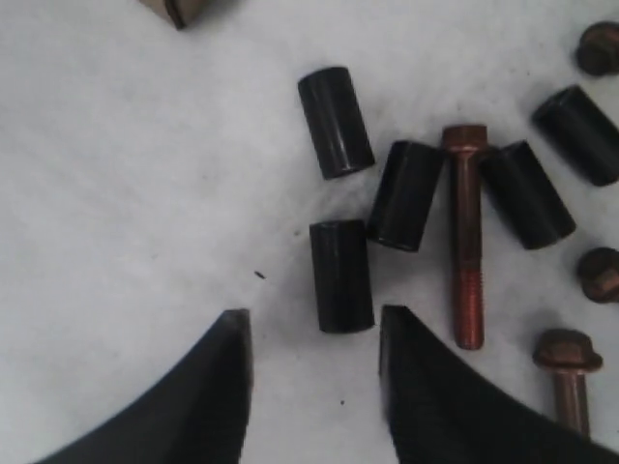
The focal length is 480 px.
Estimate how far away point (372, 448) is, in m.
0.17
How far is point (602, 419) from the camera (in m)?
0.18
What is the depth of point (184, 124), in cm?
17.5
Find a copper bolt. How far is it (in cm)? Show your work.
Pixel: (464, 233)
Edge pixels: (465, 125), (465, 348)
Apparent size = 348 - 125 = 223 px
Actual size ≈ 7.9 cm
Depth = focal length × actual size / apparent size = 480 × 7.9 / 223 = 17.0 cm
